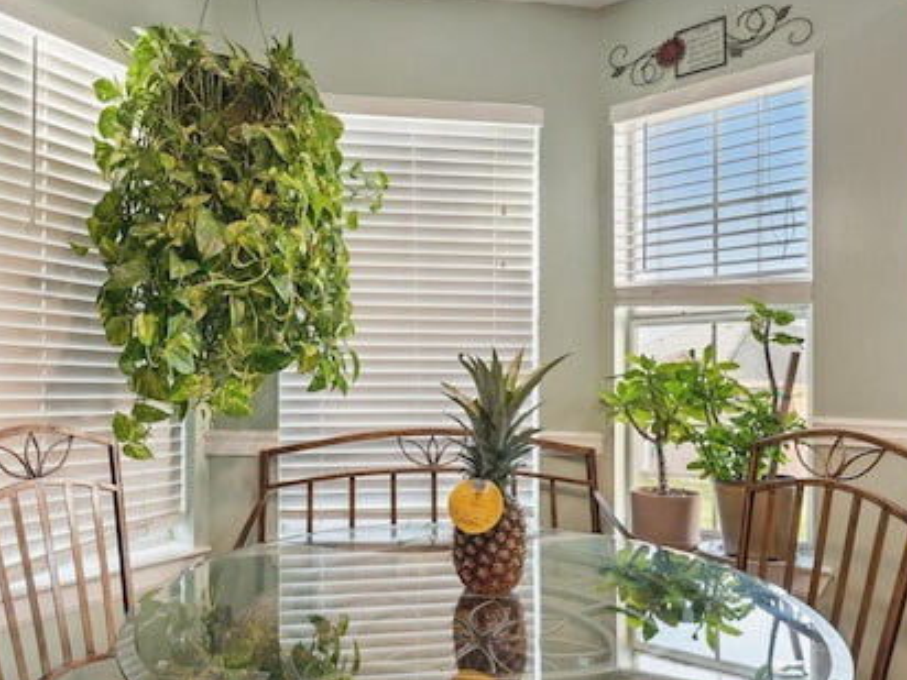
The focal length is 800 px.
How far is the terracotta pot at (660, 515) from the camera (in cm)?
259.0
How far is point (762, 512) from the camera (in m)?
2.41
